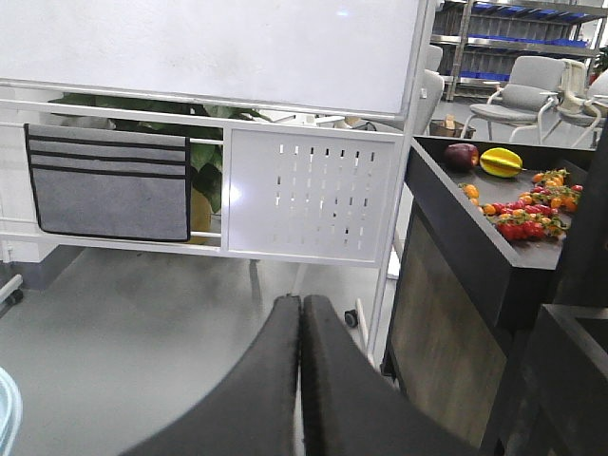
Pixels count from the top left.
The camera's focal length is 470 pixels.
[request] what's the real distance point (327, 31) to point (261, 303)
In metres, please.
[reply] 1.077 metres.
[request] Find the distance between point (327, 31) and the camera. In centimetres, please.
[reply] 111.2 centimetres.
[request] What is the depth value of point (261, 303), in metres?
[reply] 1.826 metres.
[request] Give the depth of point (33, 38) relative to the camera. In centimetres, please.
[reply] 110.7 centimetres.
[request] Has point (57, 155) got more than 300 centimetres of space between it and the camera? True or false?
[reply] False.
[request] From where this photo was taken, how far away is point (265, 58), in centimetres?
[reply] 112.9 centimetres.
